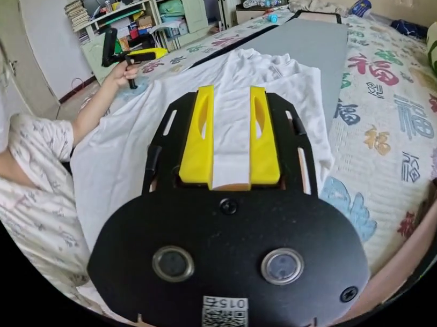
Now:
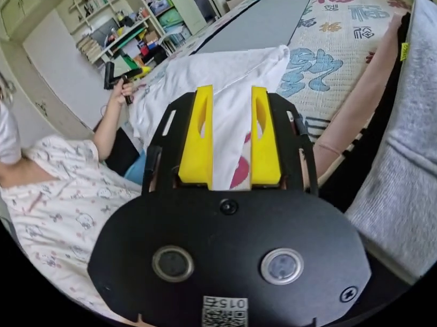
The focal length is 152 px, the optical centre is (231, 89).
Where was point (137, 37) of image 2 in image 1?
[130, 17]
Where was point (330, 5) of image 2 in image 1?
[372, 83]
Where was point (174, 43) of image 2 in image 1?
[167, 36]
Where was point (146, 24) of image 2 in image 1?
[144, 7]
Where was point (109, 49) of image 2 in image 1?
[97, 22]
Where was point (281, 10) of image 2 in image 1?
[305, 60]
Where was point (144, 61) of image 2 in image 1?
[130, 44]
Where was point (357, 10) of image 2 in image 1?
[404, 109]
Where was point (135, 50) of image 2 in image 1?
[124, 30]
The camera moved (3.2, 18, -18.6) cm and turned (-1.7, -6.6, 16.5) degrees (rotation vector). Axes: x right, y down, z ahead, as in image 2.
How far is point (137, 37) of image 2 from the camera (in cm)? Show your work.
In image 1: (130, 17)
Lens distortion: too large to triangulate
Depth by eye: about 217.8 cm
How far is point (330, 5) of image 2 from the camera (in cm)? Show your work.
In image 1: (372, 83)
Lens distortion: too large to triangulate
Depth by eye: about 46.2 cm
